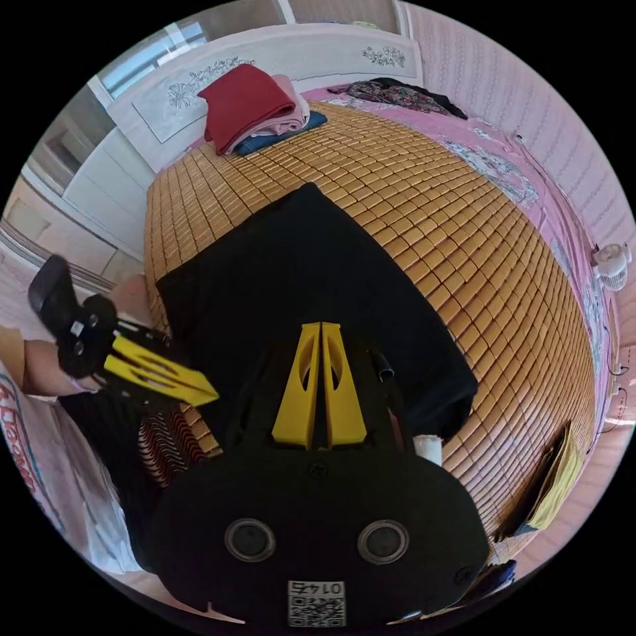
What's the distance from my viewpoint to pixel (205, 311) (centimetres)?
22.5
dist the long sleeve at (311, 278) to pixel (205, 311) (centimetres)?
15.2
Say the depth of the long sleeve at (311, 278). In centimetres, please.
21.5
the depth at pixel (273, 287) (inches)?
8.6
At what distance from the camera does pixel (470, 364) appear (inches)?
7.1
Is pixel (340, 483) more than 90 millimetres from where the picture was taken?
Nope.
